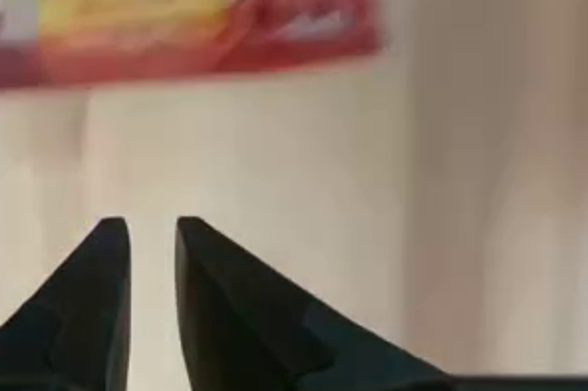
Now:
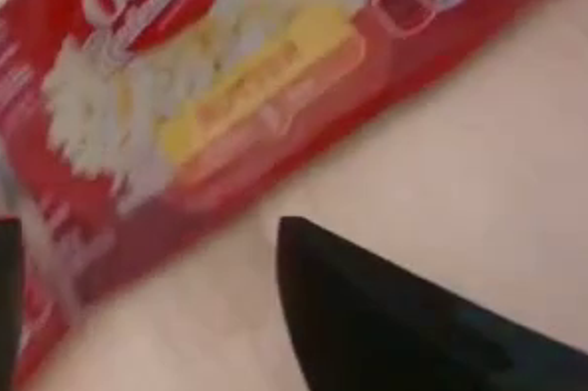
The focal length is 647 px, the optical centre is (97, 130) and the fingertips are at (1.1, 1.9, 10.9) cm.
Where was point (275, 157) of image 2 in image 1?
[119, 67]
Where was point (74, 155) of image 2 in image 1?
out of view
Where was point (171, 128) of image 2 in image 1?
out of view
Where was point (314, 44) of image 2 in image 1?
[192, 3]
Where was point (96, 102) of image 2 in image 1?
out of view
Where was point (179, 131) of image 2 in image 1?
[60, 6]
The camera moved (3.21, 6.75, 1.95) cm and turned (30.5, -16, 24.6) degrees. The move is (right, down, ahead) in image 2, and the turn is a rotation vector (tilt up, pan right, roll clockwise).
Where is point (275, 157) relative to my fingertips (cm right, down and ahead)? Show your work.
Match in image 1: (119, 67)
Lens distortion: small
With the camera's turn undone = (119, 67) rotated by (-30.5, 16, -24.6) degrees = (365, 379)
Parallax in y = 379 - 157 = 222 px
Pixels from centre = 379 - 130 = 249 px
Depth = (focal length * move down - pixels from centre * move ahead) / parallax = (647 * 6.75 - 249 * 1.95) / 222 = (4367.25 - 485.55) / 222 = 3881.7 / 222 = 17.5 cm
Right of the camera = (x - centre x) * depth / focal length = (275 - 97) * 17.5 / 647 = 4.8 cm
Down from the camera = (y - centre y) * depth / focal length = (157 - 130) * 17.5 / 647 = 0.7 cm
From the fingertips = (right, down, depth) - fingertips = (4.8, 0.7, 17.5) - (1.1, 1.9, 10.9) = (3.7, -1.2, 6.6) cm
Between the fingers? no
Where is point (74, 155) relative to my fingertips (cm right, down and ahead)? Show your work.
Match in image 1: out of view, so can't triangulate
Depth ~ 20.5 cm
Right of the camera = (x - centre x) * depth / focal length = (74 - 97) * 20.5 / 647 = -0.7 cm
Down from the camera = (y - centre y) * depth / focal length = (155 - 130) * 20.5 / 647 = 0.8 cm
From the fingertips = (right, down, depth) - fingertips = (-0.7, 0.8, 20.5) - (1.1, 1.9, 10.9) = (-1.8, -1.1, 9.6) cm
Between the fingers? no
